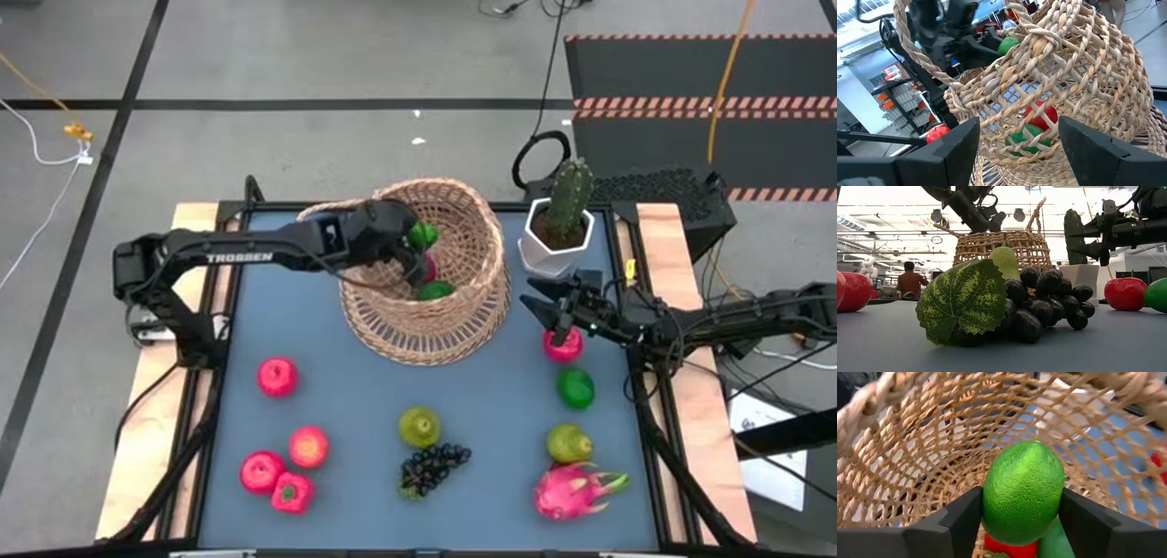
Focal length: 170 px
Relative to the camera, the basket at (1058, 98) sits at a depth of 16 centimeters.
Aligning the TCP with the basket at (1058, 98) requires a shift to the right.
